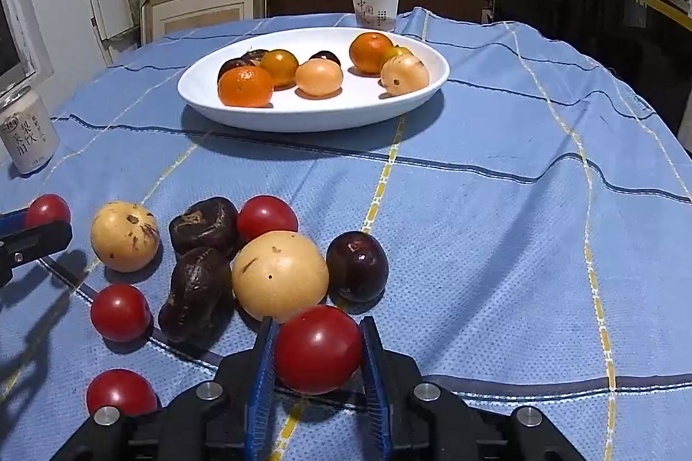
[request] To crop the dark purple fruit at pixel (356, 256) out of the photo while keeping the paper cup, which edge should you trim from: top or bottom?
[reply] bottom
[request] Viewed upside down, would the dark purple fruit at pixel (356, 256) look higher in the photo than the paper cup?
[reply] yes
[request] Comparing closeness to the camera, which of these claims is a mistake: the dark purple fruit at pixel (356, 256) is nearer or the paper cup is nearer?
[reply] the paper cup is nearer
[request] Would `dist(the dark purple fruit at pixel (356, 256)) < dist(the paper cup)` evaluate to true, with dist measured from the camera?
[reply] yes
